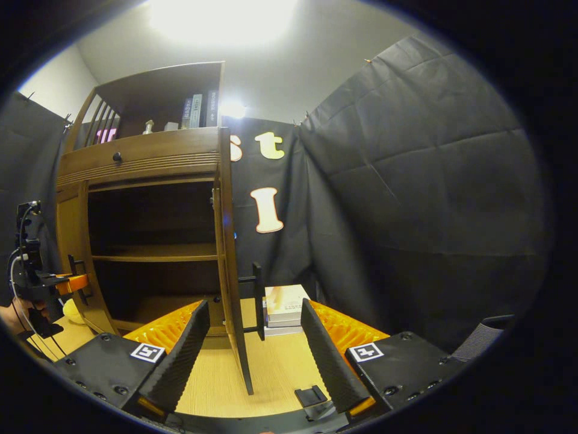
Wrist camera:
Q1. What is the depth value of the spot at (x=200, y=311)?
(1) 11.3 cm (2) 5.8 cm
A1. (1) 11.3 cm

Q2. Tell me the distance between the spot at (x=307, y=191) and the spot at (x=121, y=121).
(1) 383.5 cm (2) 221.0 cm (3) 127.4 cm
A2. (3) 127.4 cm

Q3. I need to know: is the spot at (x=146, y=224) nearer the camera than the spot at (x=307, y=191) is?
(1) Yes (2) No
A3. (1) Yes

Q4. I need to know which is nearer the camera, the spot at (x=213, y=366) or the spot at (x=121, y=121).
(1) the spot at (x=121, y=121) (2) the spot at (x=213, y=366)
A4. (2) the spot at (x=213, y=366)

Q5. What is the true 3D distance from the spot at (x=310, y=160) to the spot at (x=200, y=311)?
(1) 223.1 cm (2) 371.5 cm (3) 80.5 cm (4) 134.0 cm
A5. (4) 134.0 cm

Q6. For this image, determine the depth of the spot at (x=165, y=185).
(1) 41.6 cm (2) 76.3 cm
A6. (1) 41.6 cm

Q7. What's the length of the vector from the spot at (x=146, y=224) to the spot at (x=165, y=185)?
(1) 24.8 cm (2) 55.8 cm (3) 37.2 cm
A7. (3) 37.2 cm

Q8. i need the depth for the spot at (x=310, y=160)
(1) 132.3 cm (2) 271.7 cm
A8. (1) 132.3 cm

